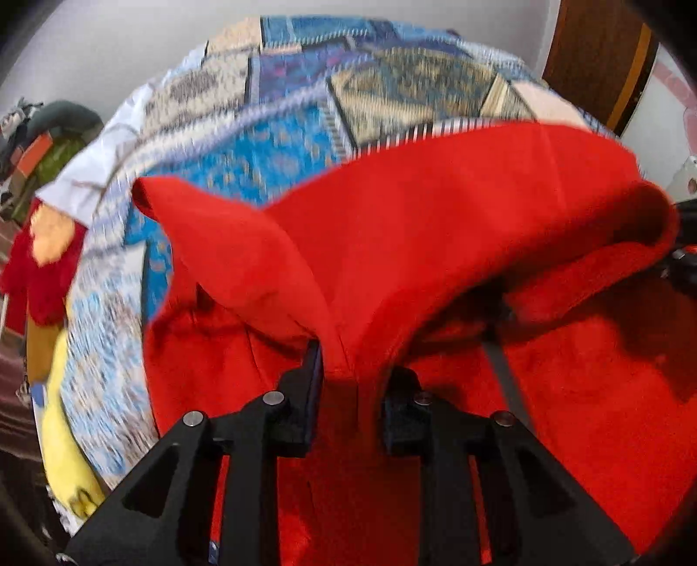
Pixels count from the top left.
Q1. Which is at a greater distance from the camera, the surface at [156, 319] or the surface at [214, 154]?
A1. the surface at [214, 154]

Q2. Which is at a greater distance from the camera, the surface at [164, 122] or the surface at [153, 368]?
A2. the surface at [164, 122]

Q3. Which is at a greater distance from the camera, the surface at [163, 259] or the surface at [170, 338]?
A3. the surface at [163, 259]

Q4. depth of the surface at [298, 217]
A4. 19.4 cm

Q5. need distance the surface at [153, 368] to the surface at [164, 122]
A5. 40.2 cm

